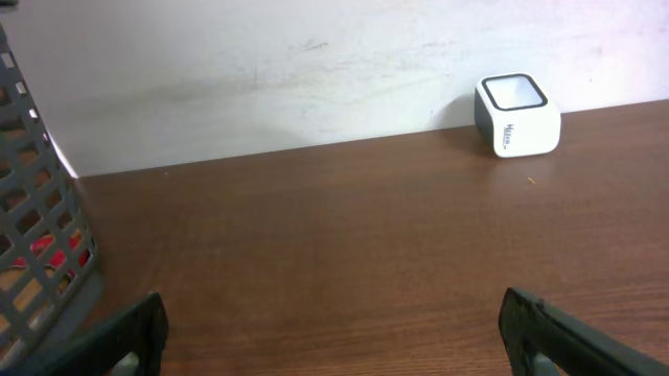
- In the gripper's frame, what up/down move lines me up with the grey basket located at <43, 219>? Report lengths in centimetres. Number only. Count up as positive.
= -8.2
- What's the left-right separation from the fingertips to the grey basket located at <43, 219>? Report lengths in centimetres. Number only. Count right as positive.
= -25.6
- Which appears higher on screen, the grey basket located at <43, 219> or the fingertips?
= the grey basket located at <43, 219>
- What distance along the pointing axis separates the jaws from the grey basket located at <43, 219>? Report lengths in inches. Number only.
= 7.1
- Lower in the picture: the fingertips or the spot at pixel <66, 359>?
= the spot at pixel <66, 359>
